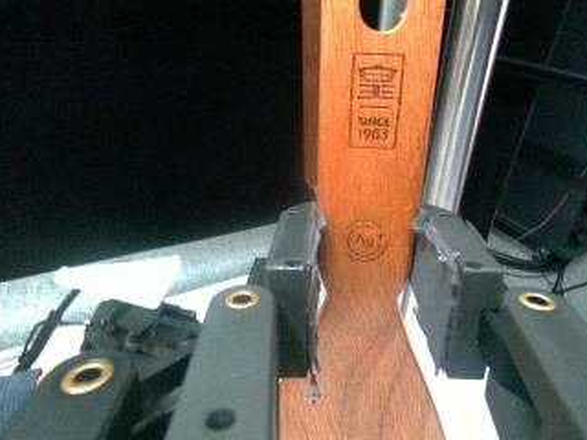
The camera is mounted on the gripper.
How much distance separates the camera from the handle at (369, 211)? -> 9.3 centimetres
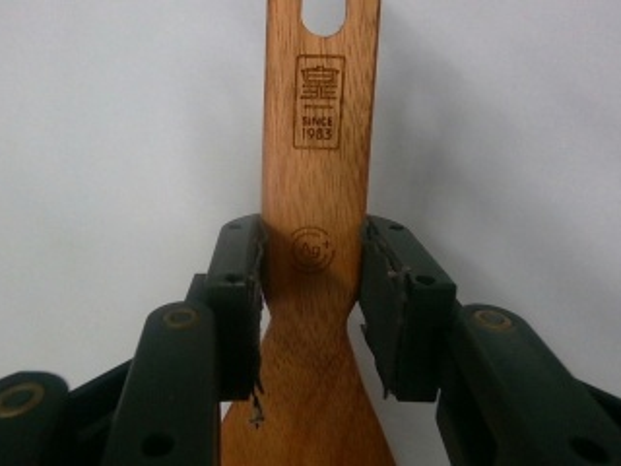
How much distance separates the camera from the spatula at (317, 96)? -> 8.9 centimetres
